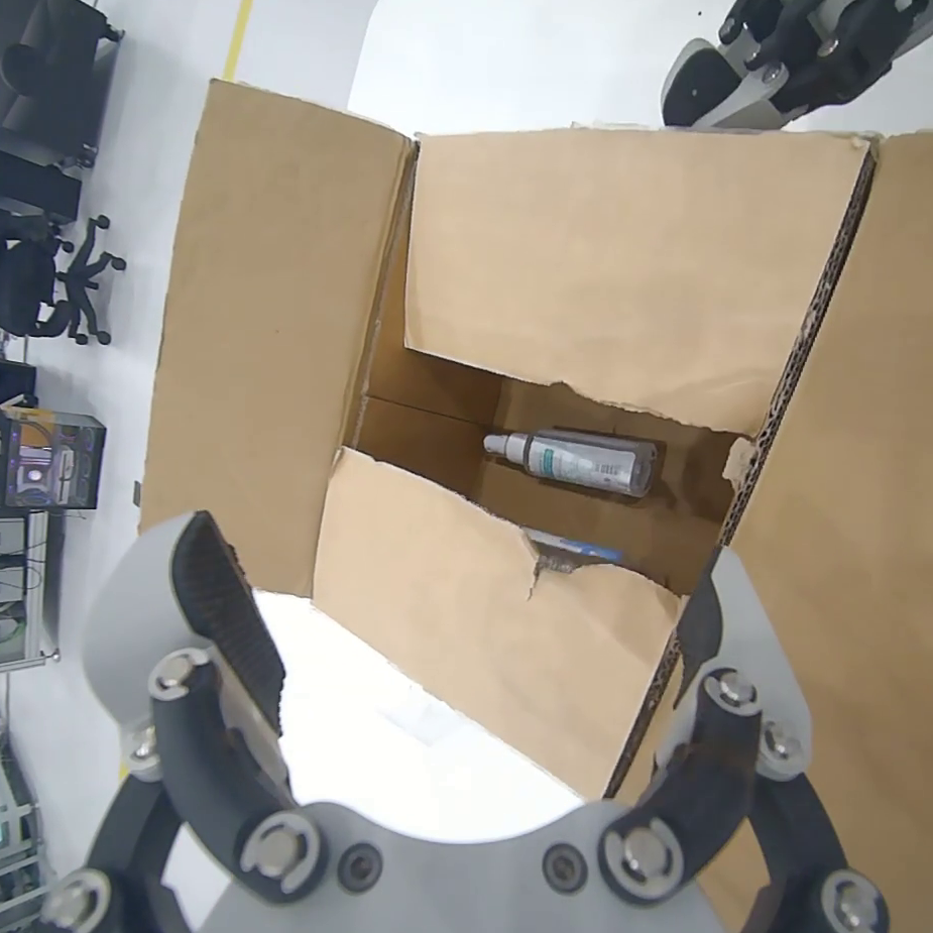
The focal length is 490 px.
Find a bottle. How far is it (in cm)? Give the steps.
Location: (601, 462)
Edges: (564, 481), (573, 431)
Size in pixels = √((573 - 564)² + (481 - 431)²) = 51 px
True size ≈ 3.8 cm
Distance from the camera = focal length × true size / size in pixels = 490 × 3.8 / 51 = 36.5 cm
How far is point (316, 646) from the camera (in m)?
0.599
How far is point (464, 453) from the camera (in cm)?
41.9
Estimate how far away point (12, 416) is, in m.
2.198
